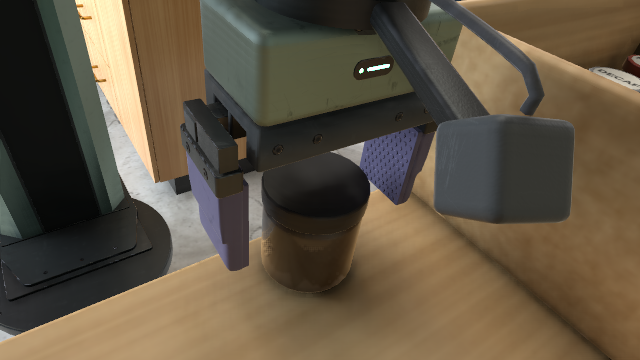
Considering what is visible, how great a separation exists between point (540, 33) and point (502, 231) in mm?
181

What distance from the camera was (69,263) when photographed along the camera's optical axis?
1.00 meters

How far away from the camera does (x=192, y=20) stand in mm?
1235

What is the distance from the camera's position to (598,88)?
191 mm

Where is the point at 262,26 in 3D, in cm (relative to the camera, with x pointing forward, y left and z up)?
(13.0, 1.8, 4.8)

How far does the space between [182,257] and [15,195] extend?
52.1 centimetres

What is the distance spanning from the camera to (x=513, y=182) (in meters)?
0.09

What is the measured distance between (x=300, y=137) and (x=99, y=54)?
6.005 feet

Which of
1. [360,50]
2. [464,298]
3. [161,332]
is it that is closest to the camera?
[360,50]

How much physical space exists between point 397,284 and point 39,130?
3.091 ft

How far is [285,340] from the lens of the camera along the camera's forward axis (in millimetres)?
216

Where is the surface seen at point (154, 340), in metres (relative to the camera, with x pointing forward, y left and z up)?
(0.208, 0.082, -0.080)

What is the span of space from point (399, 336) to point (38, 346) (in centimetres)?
17.9

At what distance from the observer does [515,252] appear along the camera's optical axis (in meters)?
0.26

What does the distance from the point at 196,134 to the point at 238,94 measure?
0.03 m

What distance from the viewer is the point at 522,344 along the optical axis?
0.751 ft

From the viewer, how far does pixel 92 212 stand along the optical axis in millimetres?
1100

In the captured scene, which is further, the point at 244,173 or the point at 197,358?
the point at 244,173

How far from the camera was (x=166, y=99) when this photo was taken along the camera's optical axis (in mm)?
1333

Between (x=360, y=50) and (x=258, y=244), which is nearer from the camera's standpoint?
(x=360, y=50)

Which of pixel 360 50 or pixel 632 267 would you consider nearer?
pixel 360 50

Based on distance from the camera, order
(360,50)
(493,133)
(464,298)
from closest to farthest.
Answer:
(493,133), (360,50), (464,298)

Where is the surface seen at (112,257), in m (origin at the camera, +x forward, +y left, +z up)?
(1.032, 0.512, -0.191)
